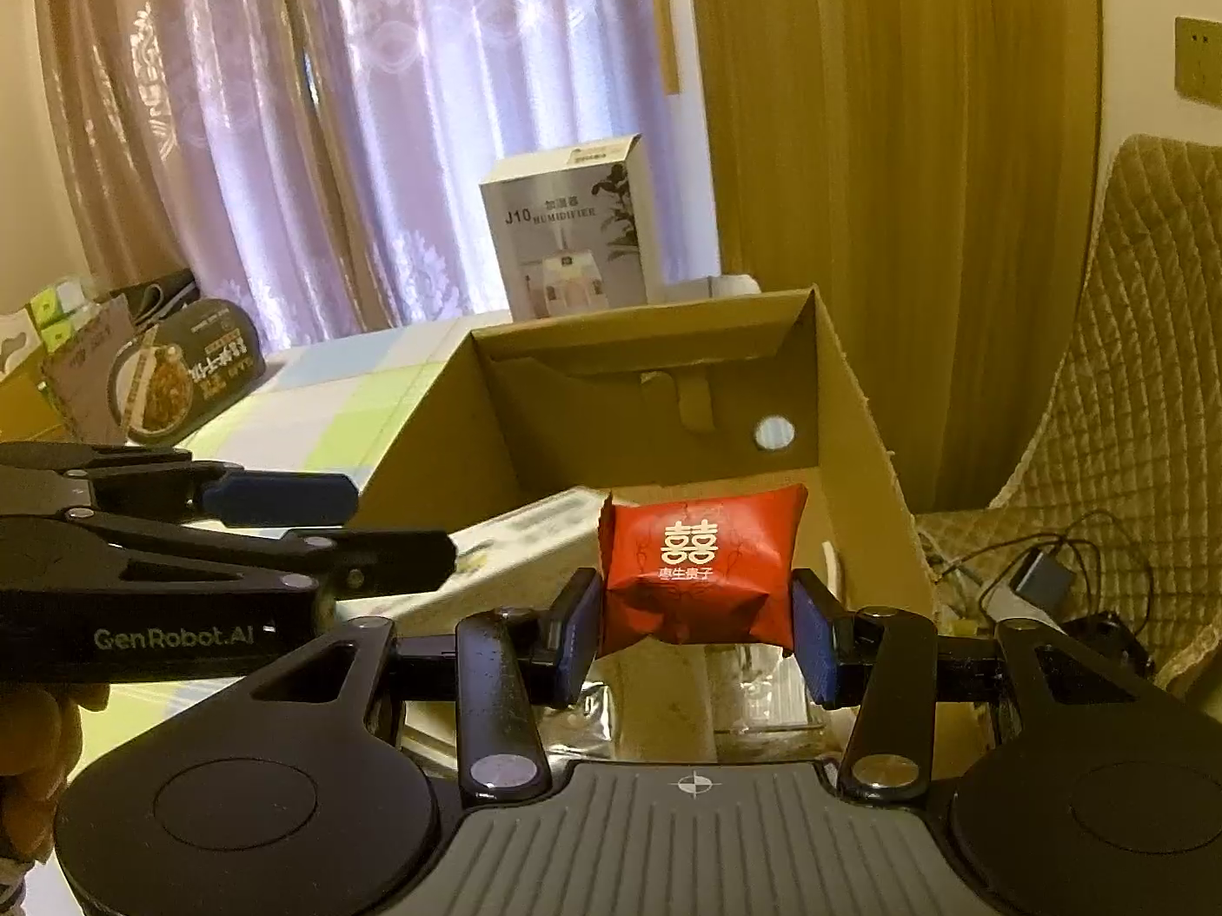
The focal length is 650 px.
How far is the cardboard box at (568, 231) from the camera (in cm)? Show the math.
Physical span ≈ 14.3 cm
Opposite edges: (494, 244), (655, 217)
Span in pixels = sqrt((655 - 494)^2 + (244 - 217)^2) = 163 px
Distance = focal length * physical span / span in pixels = 650 * 14.3 / 163 = 57.0 cm
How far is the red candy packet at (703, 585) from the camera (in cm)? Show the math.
Physical span ≈ 3.3 cm
Opposite edges: (701, 500), (705, 643)
Span in pixels = sqrt((705 - 701)^2 + (643 - 500)^2) = 143 px
Distance = focal length * physical span / span in pixels = 650 * 3.3 / 143 = 15.0 cm
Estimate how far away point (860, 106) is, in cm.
61.4
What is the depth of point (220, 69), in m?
1.046
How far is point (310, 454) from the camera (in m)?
0.514
